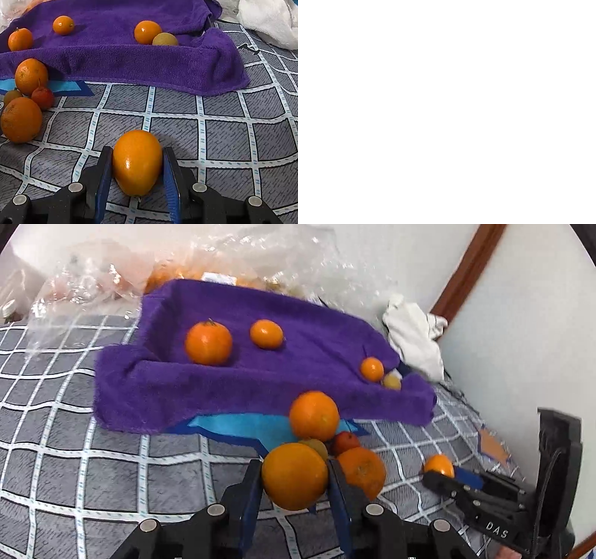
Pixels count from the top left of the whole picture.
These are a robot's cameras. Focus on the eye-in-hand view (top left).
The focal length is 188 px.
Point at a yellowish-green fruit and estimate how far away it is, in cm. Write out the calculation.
Pixel: (165, 40)
Endpoints: (153, 38), (177, 39)
Size in the image = sqrt((177 - 153)**2 + (39 - 38)**2) = 24 px
True size ~ 2.4 cm
Distance = focal length * true size / size in the image = 188 * 2.4 / 24 = 18.8 cm
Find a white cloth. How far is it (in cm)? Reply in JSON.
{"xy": [270, 1], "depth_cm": 18.4}
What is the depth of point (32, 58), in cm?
17.5
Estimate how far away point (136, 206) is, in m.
0.107
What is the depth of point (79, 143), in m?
0.140
